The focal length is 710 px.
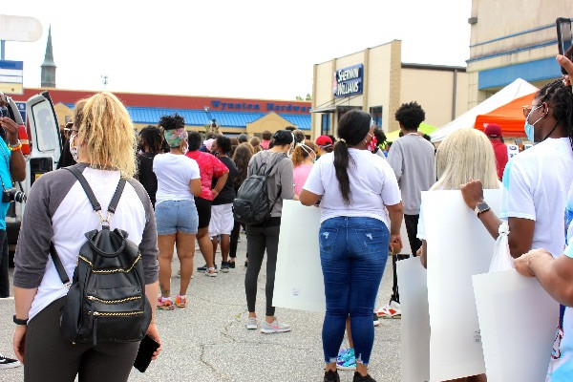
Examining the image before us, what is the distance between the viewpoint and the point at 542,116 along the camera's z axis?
354cm

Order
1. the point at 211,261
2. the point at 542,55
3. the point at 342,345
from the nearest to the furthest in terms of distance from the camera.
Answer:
1. the point at 342,345
2. the point at 211,261
3. the point at 542,55

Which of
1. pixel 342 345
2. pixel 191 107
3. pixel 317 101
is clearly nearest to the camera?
pixel 342 345

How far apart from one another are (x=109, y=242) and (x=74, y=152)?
0.61 metres

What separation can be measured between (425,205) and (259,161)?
122 inches

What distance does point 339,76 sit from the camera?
36.0m

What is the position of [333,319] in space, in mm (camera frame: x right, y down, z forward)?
(343, 931, 5148)

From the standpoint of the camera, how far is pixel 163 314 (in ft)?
25.3

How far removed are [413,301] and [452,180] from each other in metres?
0.81

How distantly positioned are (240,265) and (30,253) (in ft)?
28.0

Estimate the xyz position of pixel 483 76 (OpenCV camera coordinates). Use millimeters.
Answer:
(5892, -3410, 21219)

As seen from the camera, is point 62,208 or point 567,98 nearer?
point 62,208

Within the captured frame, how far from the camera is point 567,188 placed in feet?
10.9

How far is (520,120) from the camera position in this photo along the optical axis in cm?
1188

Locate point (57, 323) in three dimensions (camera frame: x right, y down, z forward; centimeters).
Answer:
(-93, 54, 288)

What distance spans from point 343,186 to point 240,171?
6.59m

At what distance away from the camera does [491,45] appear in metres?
20.8

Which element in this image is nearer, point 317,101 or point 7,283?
point 7,283

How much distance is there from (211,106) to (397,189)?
171ft

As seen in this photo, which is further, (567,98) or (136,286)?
(567,98)

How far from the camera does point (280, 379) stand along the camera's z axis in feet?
18.1

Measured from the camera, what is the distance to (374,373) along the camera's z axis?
18.7 feet

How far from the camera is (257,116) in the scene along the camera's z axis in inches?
2224
